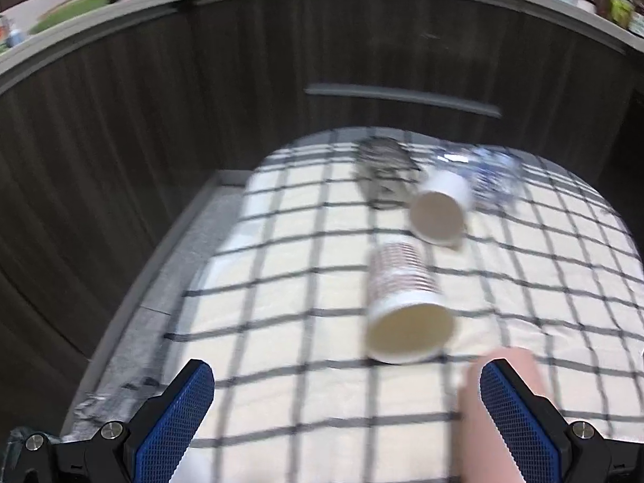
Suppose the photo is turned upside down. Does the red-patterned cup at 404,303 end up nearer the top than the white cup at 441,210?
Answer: Yes.
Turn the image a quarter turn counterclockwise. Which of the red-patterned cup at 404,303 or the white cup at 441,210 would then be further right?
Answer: The red-patterned cup.
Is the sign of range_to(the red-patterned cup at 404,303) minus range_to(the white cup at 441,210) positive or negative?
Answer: Negative.
